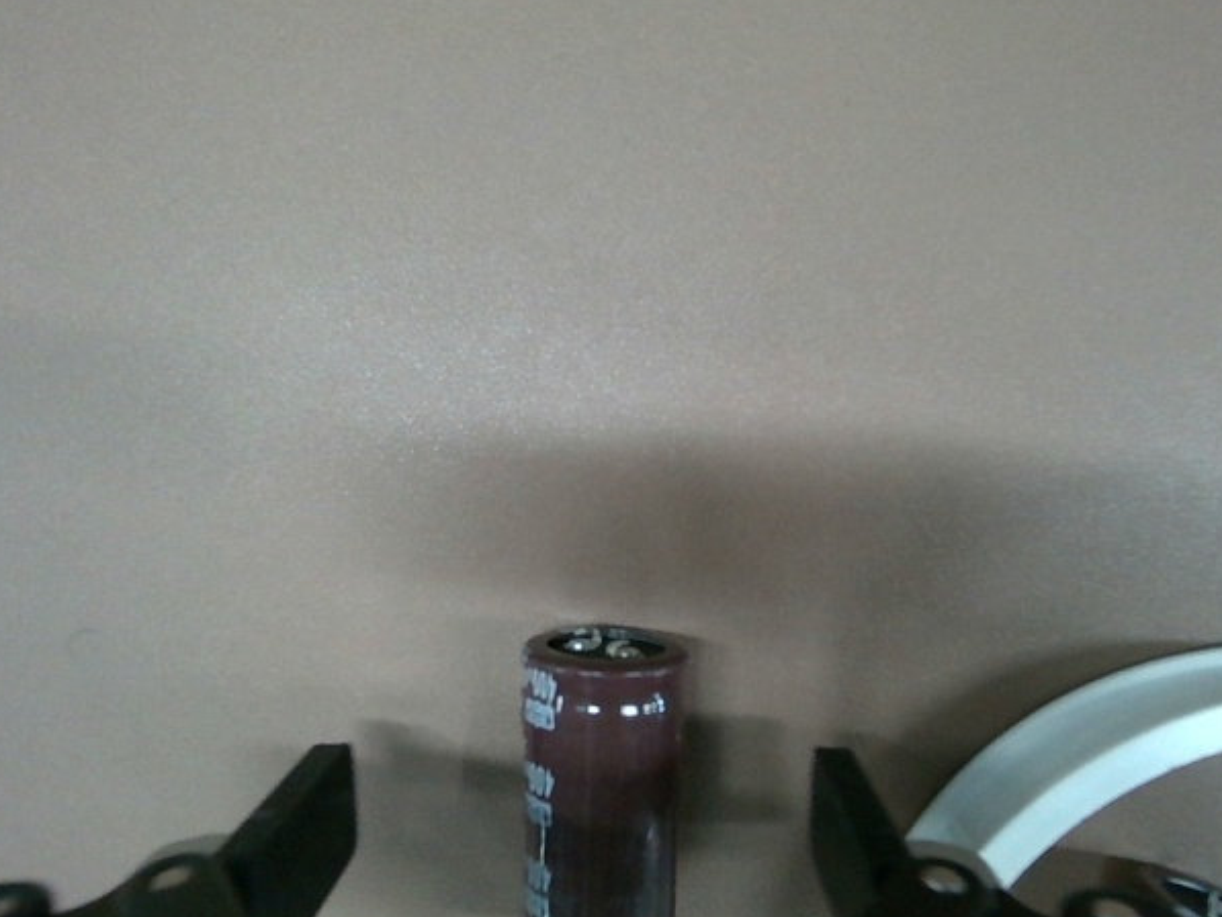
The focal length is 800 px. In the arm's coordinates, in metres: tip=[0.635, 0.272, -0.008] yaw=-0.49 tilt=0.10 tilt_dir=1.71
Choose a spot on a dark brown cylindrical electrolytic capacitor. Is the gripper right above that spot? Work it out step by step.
Dark brown cylindrical electrolytic capacitor: pixel (598, 801)
Going straight down, the gripper lands at: (583, 791)
Offset right in the image ~ 0.006 m
Offset up in the image ~ 0.010 m
Image right, in the arm's axes = (cos(yaw), sin(yaw)) = (cos(-0.49), sin(-0.49)) = (0.882, -0.471)
Image up, in the arm's axes = (-sin(yaw), cos(yaw)) = (0.471, 0.882)
Move = offset right * image right + offset up * image up = 0.006 * (0.882, -0.471) + 0.010 * (0.471, 0.882) = (0.010, 0.006) m
New position = tip + move = (0.635, 0.272) + (0.010, 0.006) = (0.645, 0.278) m
Length of the move = sqrt(0.010**2 + 0.006**2) = 0.012 m
Lined up (within 0.02 m)? 0.012 < 0.02, so yes
